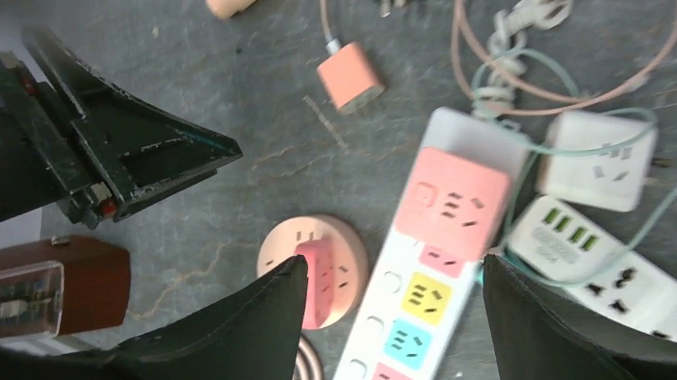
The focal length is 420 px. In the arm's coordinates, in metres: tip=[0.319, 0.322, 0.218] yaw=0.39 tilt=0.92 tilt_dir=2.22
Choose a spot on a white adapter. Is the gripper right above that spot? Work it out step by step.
White adapter: at (597, 181)
Going straight down, the gripper lands at: (457, 242)
Error right in the image ≈ 0.084 m
Error up in the image ≈ 0.039 m
Image right, in the arm's axes = (cos(yaw), sin(yaw)) = (cos(0.39), sin(0.39)) = (0.925, 0.380)
Image up, in the arm's axes = (-sin(yaw), cos(yaw)) = (-0.380, 0.925)
Move = error right · image right + error up · image up = 0.084 · (0.925, 0.380) + 0.039 · (-0.380, 0.925) = (0.063, 0.068) m
Goal = tip + move = (0.319, 0.322) + (0.063, 0.068) = (0.382, 0.390) m
Length of the move = √(0.063² + 0.068²) = 0.093 m
Lined up (within 0.02 m)? 0.093 ≥ 0.02, so no
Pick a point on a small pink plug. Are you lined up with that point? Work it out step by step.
Small pink plug: at (317, 249)
Going straight down, the gripper lands at: (457, 242)
Error right in the image ≈ -0.107 m
Error up in the image ≈ -0.009 m
Image right, in the arm's axes = (cos(yaw), sin(yaw)) = (cos(0.39), sin(0.39)) = (0.925, 0.380)
Image up, in the arm's axes = (-sin(yaw), cos(yaw)) = (-0.380, 0.925)
Move = error right · image right + error up · image up = -0.107 · (0.925, 0.380) + (-0.009) · (-0.380, 0.925) = (-0.096, -0.049) m
Goal = tip + move = (0.319, 0.322) + (-0.096, -0.049) = (0.223, 0.273) m
Length of the move = √((-0.096)² + (-0.049)²) = 0.108 m
Lined up (within 0.02 m)? 0.108 ≥ 0.02, so no
